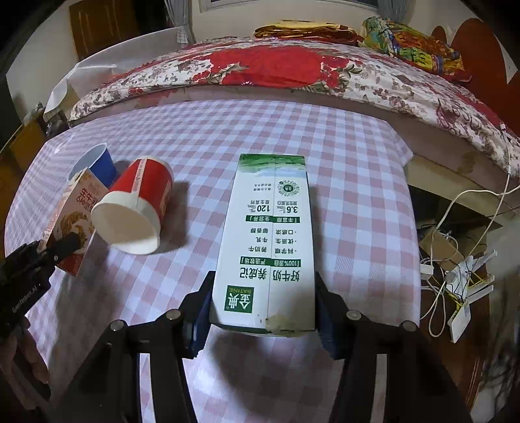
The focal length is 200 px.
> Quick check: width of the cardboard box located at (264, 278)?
2.0 in
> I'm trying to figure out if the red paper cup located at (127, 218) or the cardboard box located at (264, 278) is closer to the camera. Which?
the cardboard box
